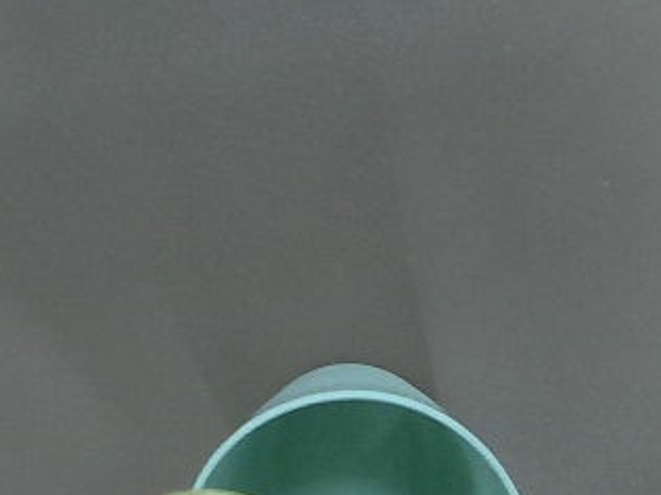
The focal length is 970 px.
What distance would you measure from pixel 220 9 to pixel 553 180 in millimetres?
114

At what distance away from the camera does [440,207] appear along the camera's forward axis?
29.4 centimetres

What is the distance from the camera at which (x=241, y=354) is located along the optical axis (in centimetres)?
29.6

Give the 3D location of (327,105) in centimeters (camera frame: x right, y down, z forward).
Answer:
(-0.1, -4.3, 29.2)

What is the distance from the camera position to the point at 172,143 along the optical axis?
29.2 centimetres

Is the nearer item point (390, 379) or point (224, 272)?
point (390, 379)

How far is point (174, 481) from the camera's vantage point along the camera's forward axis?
0.981 feet

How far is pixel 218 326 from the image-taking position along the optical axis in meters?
0.296

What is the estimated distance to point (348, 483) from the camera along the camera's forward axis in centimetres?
29.5

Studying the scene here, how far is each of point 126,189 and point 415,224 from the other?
0.089m

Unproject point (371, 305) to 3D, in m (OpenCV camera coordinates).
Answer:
(0.012, 0.018, 0.296)

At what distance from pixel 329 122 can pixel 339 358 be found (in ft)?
0.236

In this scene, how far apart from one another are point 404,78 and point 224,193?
0.065m

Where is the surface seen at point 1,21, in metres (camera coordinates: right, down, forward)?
(-0.102, -0.070, 0.289)

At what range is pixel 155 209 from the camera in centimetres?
29.4

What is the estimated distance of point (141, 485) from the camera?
0.981 feet

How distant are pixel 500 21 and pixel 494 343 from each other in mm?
97

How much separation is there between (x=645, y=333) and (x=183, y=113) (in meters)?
0.154

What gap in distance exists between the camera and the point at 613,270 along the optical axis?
296mm

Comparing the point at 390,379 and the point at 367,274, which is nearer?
the point at 390,379
